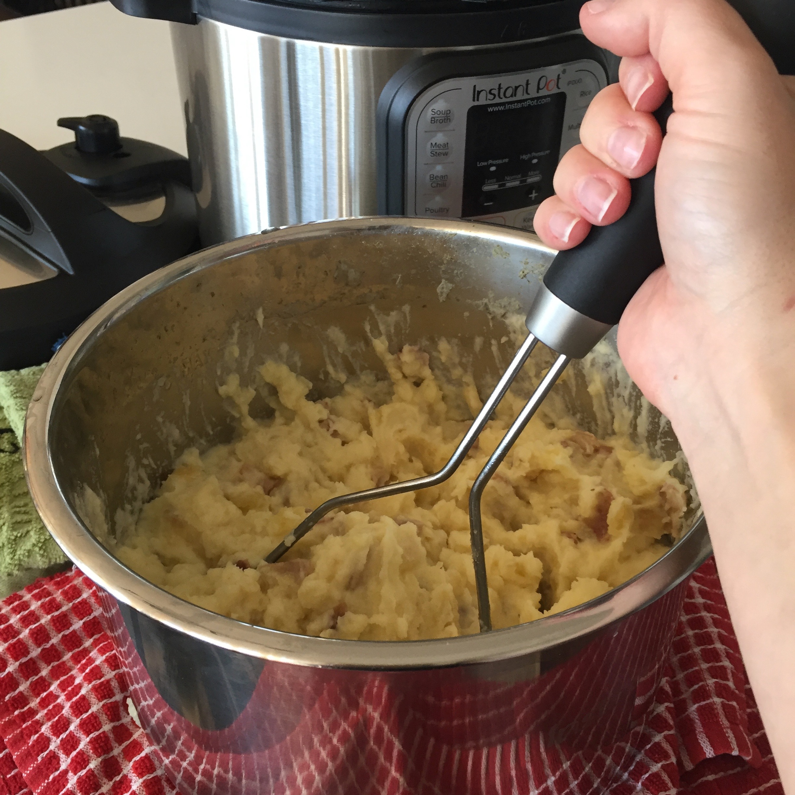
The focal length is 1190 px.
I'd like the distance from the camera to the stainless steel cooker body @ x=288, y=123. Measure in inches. About 20.5 inches.
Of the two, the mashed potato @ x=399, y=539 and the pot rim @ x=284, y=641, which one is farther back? The farther one is the mashed potato.
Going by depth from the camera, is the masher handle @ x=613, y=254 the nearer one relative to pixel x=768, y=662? no
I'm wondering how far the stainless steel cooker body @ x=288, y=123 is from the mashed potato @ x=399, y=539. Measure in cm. Looks like 18.7 centimeters.
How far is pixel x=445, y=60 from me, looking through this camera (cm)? It's about 49.2 centimeters away.
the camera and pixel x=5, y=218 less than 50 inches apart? yes
